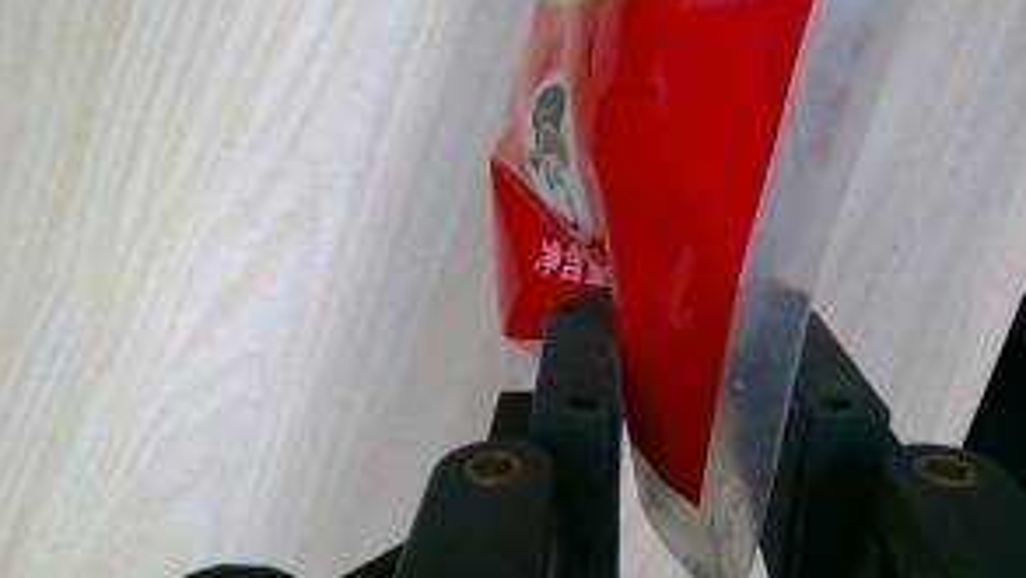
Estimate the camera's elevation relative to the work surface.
About 25.9 cm.

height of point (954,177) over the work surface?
About 0.0 cm.

